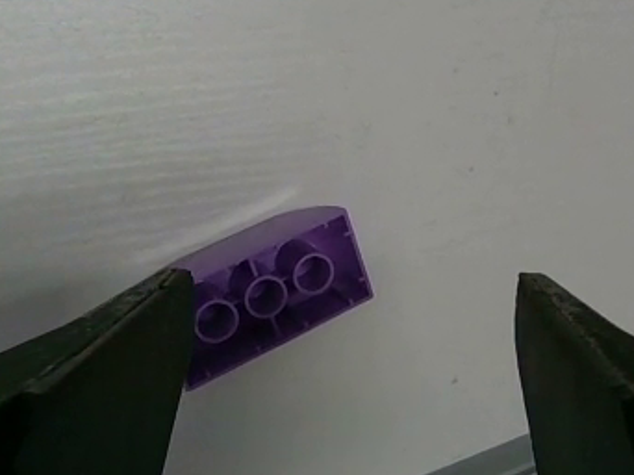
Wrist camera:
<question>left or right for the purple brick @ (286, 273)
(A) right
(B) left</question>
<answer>(B) left</answer>
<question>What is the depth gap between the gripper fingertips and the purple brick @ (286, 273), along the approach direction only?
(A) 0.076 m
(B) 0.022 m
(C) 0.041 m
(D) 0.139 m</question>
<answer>(C) 0.041 m</answer>
